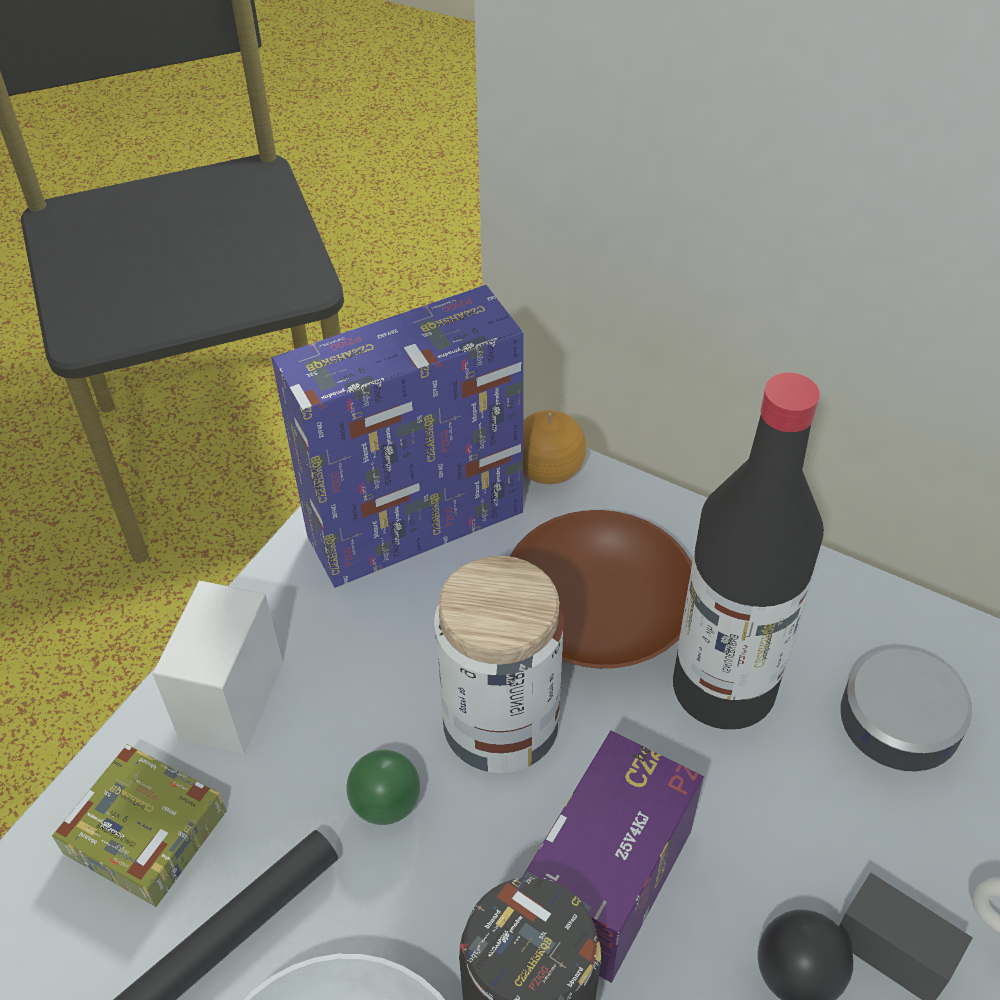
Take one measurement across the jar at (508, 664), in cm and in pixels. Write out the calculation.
True size ≈ 7.9 cm
Opposite edges: (438, 664), (561, 664)
Apparent size = 561 - 438 = 123 px
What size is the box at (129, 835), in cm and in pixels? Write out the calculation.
True size ≈ 8.0 cm
Opposite edges: (101, 875), (177, 771)
Apparent size = √((177 - 101)² + (875 - 771)²) = 129 px
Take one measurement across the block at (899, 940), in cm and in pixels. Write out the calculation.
True size ≈ 5.0 cm
Opposite edges: (881, 971), (922, 906)
Apparent size = √((922 - 881)² + (971 - 906)²) = 77 px
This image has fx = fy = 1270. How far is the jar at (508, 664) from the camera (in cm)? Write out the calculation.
Distance from the camera = focal length × true size / apparent size = 1270 × 7.9 / 123 = 81.6 cm
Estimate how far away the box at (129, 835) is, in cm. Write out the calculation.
Distance from the camera = focal length × true size / apparent size = 1270 × 8.0 / 129 = 78.8 cm
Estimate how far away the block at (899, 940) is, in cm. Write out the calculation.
Distance from the camera = focal length × true size / apparent size = 1270 × 5.0 / 77 = 82.5 cm
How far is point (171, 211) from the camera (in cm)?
203.0
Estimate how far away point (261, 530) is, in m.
2.194
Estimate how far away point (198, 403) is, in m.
2.397
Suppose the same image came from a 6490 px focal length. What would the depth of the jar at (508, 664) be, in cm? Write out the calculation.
Distance from the camera = focal length × true size / apparent size = 6490 × 7.9 / 123 = 416.8 cm
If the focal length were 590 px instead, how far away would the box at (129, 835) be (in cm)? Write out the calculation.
Distance from the camera = focal length × true size / apparent size = 590 × 8.0 / 129 = 36.6 cm
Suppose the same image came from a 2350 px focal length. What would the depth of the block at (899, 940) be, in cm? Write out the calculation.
Distance from the camera = focal length × true size / apparent size = 2350 × 5.0 / 77 = 152.6 cm
